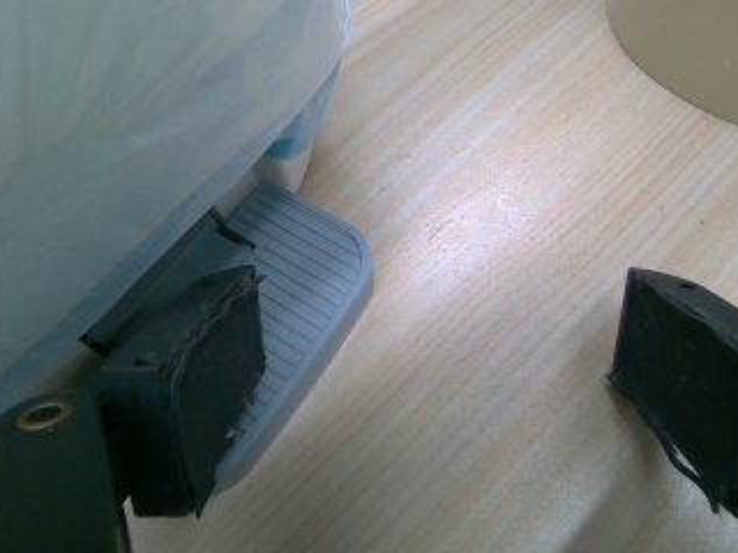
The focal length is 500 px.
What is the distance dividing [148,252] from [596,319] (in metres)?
0.097

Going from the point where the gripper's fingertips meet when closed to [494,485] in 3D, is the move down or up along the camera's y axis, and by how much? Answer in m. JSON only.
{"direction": "down", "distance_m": 0.036}

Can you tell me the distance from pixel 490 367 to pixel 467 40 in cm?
11.8

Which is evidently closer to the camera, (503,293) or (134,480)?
(134,480)

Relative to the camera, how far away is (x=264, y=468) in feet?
0.368

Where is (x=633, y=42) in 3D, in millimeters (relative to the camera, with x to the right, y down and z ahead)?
(87, -77, 158)

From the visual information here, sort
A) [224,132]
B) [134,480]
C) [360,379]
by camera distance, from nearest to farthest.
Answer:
[134,480] < [224,132] < [360,379]

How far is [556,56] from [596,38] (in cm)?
1.6

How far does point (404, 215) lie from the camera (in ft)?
0.455

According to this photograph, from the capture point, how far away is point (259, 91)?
0.295 ft

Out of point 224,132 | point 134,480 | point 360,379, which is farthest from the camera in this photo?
point 360,379

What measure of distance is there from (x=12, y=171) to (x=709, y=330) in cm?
9.8

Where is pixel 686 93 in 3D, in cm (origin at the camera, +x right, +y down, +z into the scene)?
(9.8, -5.7, 14.9)

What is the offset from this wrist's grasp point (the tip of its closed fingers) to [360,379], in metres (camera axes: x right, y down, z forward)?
(-0.018, 0.016, 0.005)

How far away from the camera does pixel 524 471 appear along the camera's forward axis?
0.102 m

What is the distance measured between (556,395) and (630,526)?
2.9 centimetres

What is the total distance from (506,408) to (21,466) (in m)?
0.087

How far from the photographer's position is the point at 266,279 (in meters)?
0.125

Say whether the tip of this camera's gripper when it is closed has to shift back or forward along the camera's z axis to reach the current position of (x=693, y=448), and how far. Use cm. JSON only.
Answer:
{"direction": "back", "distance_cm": 3.7}

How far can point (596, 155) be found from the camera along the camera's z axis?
0.139 metres

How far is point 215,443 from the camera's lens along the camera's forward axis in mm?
76

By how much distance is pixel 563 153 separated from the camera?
14.1 centimetres

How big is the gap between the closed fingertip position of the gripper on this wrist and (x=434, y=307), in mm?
11

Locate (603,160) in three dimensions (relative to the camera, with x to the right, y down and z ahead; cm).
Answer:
(6.7, -3.3, 13.8)

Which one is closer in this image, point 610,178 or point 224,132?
point 224,132

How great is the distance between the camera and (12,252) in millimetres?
71

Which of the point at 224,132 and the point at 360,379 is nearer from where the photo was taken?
the point at 224,132
